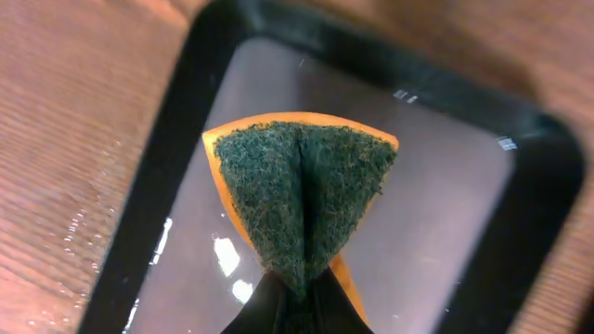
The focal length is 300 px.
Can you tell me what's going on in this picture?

A gripper is pinching a soft, orange-edged, dark green piece that looks like a sponge, above a dark-rimmed tray on a brown surface.

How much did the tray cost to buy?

I can't tell its price from the photo.

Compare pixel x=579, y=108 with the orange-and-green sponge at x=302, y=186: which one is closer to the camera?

The orange-and-green sponge at x=302, y=186.

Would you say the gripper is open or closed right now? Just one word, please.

Closed

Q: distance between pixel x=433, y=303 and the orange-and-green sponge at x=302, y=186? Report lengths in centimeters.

Roughly 14.2 cm.

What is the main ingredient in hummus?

Chickpeas

